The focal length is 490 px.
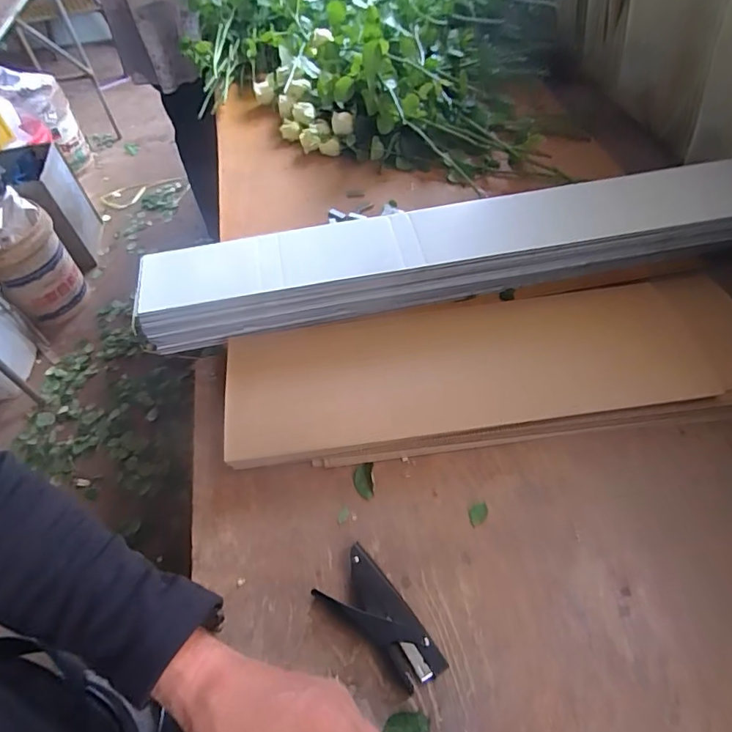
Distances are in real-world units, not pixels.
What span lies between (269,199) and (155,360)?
33.20 inches

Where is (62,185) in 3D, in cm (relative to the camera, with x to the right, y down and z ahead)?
(-107.5, -63.5, 173.9)

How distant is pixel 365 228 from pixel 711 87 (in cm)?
69.5

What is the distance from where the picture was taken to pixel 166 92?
1.397 meters

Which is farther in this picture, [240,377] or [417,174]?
[417,174]

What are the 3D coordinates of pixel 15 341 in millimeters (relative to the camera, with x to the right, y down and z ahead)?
(-1117, -75, 1542)

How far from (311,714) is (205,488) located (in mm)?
406

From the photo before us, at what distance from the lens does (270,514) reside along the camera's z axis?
607mm

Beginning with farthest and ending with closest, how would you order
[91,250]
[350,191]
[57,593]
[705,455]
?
[91,250]
[350,191]
[705,455]
[57,593]

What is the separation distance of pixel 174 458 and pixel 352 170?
93.3cm

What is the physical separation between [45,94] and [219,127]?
132.4 cm

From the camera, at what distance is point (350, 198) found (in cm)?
98.2

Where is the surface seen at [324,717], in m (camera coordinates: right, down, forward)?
(-0.023, 0.194, 0.265)

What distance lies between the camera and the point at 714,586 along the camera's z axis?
1.795 ft

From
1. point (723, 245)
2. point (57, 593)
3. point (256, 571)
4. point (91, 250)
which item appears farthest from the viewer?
point (91, 250)

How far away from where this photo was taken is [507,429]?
25.24 inches

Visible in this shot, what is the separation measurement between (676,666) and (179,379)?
1449 mm

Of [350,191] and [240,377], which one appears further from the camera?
[350,191]

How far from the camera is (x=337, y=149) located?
1050mm

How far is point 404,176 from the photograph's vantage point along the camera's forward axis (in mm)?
1024

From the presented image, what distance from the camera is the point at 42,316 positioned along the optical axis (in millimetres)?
1689

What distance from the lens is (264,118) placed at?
1159 millimetres

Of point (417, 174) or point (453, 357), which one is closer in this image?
point (453, 357)
